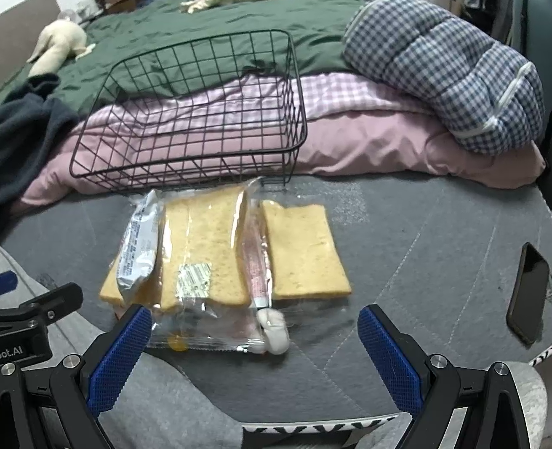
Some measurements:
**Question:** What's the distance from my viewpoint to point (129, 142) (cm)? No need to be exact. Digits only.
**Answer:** 34

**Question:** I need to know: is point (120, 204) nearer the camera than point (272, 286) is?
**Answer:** No.

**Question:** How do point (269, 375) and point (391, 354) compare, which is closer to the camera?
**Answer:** point (391, 354)

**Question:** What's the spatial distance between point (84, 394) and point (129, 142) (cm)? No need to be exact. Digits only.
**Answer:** 39

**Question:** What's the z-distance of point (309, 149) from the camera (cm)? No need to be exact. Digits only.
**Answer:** 32

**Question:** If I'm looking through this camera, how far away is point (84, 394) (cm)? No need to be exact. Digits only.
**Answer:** 4

